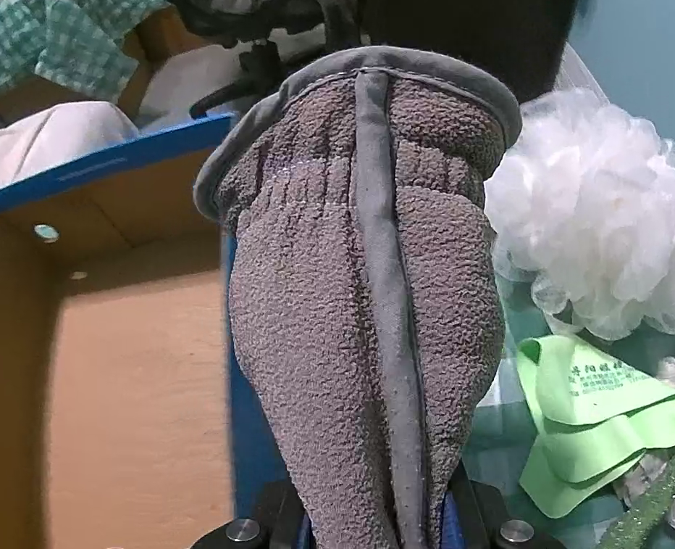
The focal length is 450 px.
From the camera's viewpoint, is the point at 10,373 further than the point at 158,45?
No

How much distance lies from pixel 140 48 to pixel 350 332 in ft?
6.827

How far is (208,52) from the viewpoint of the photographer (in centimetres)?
176.5

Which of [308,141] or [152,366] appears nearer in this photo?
[308,141]

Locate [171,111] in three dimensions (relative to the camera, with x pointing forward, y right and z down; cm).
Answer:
(157.5, -65.0, -64.7)

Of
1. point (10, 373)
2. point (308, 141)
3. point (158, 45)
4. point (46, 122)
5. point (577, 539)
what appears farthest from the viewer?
point (158, 45)

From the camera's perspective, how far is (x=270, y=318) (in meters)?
0.093

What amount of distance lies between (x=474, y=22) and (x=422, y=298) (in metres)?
1.045

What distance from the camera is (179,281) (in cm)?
32.6

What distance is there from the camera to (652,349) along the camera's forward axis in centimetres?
25.7

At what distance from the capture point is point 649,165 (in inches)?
7.73

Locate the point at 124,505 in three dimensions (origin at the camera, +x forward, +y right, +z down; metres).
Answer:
(0.246, -0.148, 0.149)

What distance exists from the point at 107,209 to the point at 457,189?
28.5cm

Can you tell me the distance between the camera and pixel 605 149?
7.75 inches

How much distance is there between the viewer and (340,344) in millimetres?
85

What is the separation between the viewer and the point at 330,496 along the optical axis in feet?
0.251

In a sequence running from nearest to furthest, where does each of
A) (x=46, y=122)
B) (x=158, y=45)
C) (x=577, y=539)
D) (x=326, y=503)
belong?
(x=326, y=503) → (x=577, y=539) → (x=46, y=122) → (x=158, y=45)

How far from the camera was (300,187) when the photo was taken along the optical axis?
10.1cm

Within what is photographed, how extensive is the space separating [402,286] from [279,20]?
43.78 inches

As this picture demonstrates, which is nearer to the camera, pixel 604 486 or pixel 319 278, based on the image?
pixel 319 278

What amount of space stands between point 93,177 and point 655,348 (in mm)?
412

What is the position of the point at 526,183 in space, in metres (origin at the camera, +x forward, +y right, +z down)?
(0.238, 0.108, -0.055)

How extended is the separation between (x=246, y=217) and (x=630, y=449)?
0.751ft
